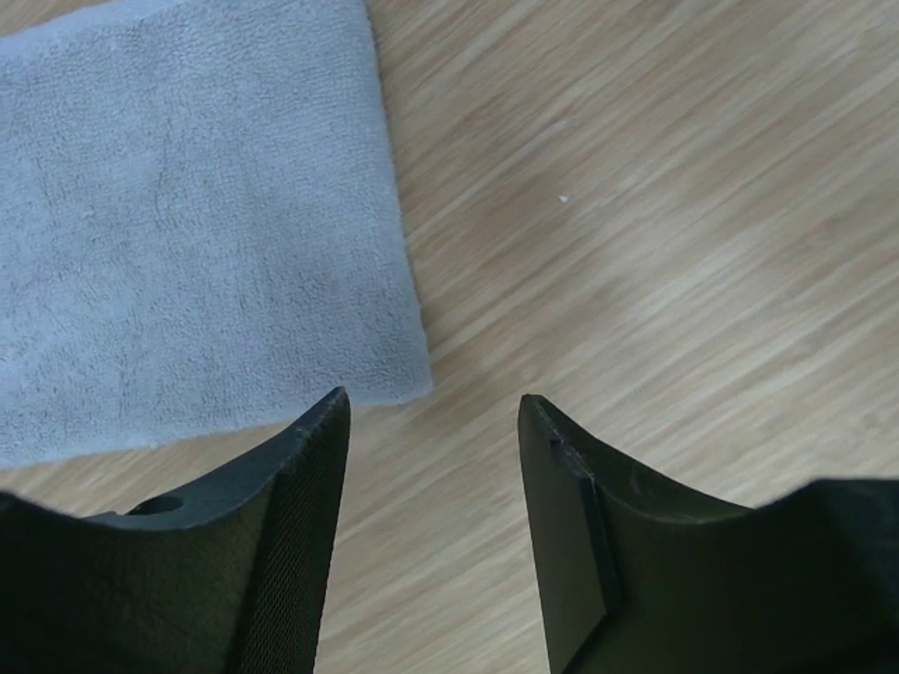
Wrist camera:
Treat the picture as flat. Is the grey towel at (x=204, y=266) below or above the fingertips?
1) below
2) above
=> 2
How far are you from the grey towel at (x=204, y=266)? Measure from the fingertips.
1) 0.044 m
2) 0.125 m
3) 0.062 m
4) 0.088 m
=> 4
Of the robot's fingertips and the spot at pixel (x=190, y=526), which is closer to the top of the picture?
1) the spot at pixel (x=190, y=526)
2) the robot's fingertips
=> 2
